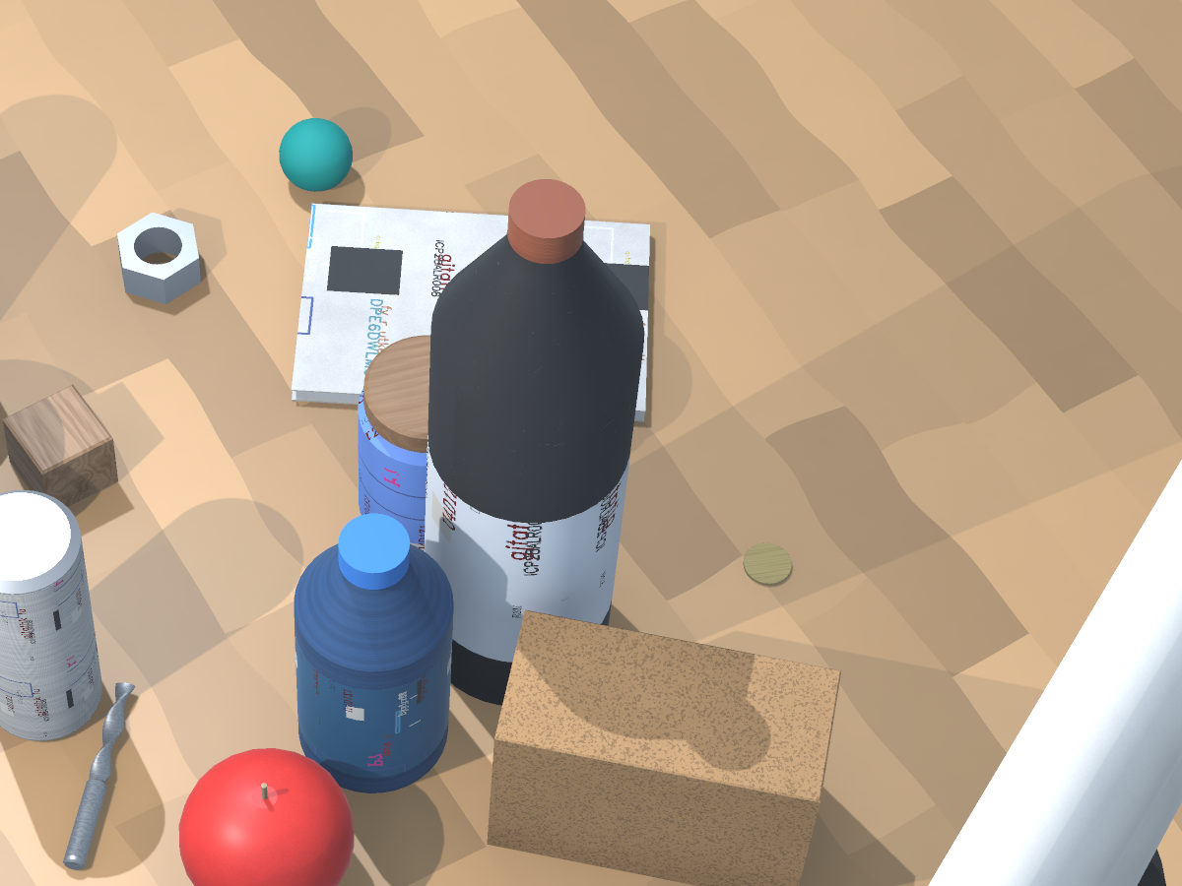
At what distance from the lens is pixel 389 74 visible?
161.5 centimetres

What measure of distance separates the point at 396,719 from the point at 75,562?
0.156m

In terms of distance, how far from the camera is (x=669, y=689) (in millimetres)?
1291

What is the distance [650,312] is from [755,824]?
33.8 centimetres

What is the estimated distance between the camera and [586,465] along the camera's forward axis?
48.93 inches

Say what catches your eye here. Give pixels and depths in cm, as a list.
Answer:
- ball (315, 155): 153.5 cm
- can (44, 620): 128.4 cm

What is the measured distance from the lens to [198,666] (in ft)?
4.580

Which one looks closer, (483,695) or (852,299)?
(483,695)

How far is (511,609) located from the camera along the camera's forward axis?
1325 mm

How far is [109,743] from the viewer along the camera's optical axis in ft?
4.461

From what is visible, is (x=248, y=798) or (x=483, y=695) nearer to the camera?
(x=248, y=798)

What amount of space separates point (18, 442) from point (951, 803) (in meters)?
0.470

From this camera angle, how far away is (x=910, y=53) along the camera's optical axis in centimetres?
164.7

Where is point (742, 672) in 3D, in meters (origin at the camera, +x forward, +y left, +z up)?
(1.298, -0.066, -0.100)

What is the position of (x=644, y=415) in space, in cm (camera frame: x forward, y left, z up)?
(149.5, -2.7, 1.4)

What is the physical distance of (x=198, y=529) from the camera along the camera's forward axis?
4.724 feet

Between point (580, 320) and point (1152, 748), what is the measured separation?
0.415 metres

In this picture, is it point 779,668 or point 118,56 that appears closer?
point 779,668
